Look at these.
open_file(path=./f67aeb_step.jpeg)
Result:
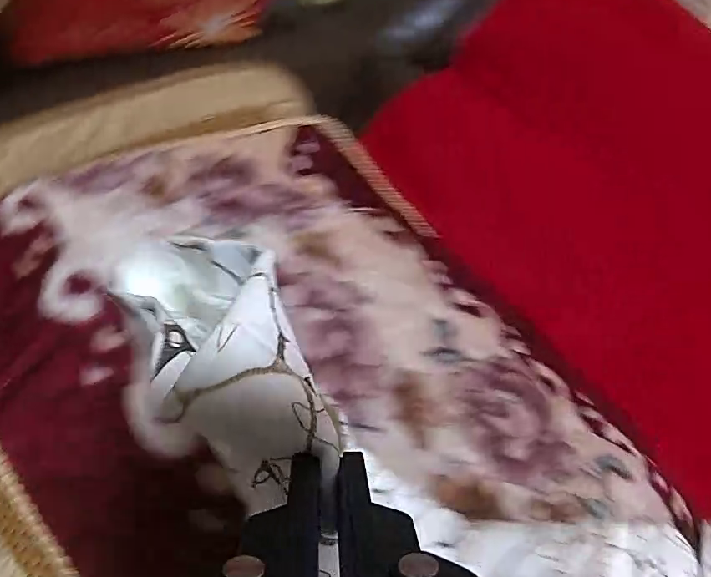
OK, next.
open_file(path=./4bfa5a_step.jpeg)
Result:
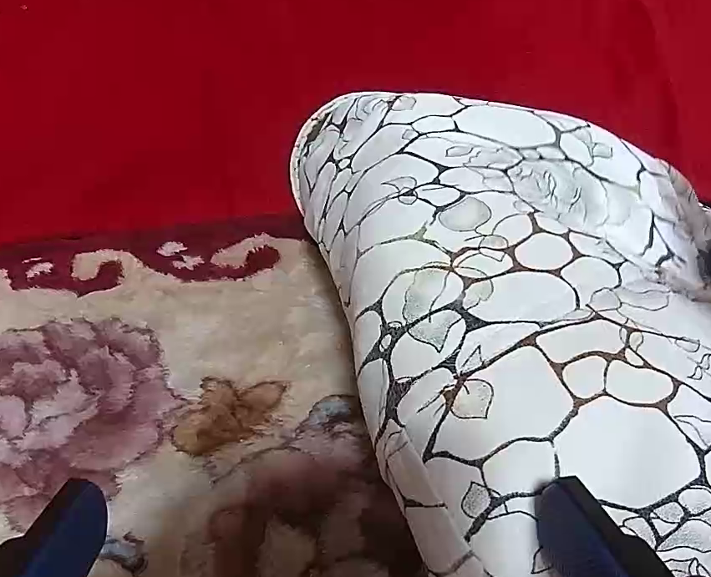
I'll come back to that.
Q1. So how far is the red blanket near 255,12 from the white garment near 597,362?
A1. approx. 0.381 meters

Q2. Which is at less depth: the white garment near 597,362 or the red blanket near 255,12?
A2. the white garment

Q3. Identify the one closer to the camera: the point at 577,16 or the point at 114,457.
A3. the point at 114,457

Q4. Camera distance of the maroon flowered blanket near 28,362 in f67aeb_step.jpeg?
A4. approx. 0.260 meters

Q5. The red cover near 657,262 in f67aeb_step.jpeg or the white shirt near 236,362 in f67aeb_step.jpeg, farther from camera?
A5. the red cover

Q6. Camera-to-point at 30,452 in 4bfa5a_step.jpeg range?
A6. approx. 0.188 meters

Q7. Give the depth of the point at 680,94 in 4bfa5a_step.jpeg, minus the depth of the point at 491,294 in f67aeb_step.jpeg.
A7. -0.134 meters

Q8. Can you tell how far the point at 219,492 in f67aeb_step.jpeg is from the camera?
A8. approx. 0.252 meters

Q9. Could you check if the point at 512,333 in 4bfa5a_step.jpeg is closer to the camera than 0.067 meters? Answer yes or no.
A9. no

